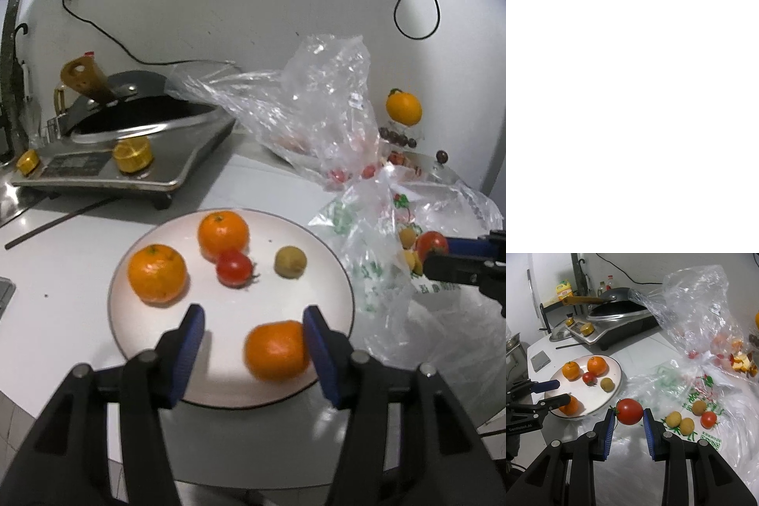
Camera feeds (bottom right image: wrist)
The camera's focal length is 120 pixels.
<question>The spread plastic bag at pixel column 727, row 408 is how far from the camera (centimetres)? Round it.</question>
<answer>approx. 15 cm</answer>
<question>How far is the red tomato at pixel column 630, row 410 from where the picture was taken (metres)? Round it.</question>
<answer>approx. 0.11 m</answer>
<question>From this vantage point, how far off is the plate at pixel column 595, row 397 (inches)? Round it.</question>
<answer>approx. 9 in</answer>
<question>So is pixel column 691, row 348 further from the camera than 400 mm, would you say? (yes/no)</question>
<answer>no</answer>
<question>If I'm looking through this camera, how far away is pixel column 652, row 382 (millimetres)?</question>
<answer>approx. 224 mm</answer>
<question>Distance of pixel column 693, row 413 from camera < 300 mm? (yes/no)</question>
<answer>yes</answer>
